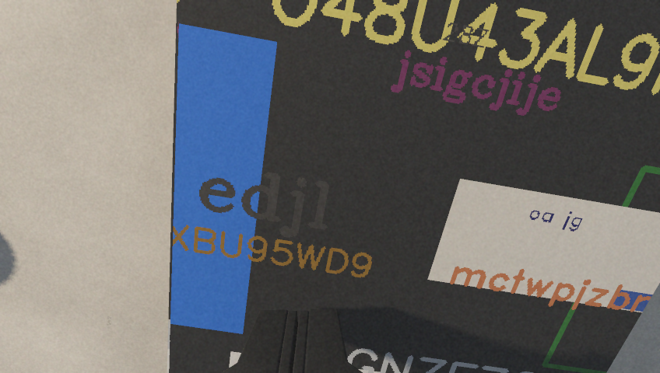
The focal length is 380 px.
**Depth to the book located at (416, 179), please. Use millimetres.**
96 millimeters

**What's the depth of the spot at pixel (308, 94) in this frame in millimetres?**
89 millimeters

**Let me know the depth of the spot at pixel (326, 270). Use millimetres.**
106 millimeters

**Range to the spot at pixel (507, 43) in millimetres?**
84 millimeters

